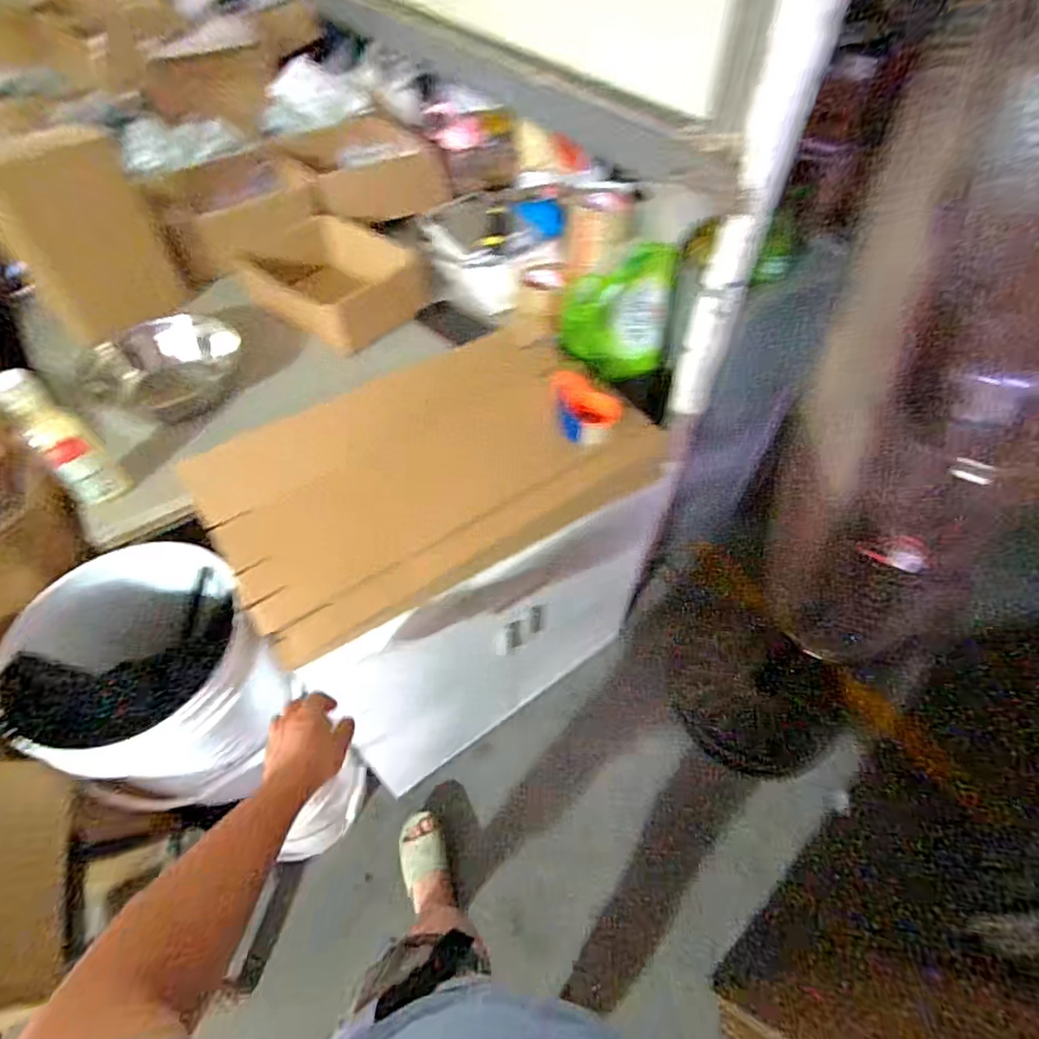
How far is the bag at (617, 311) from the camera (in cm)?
106.6
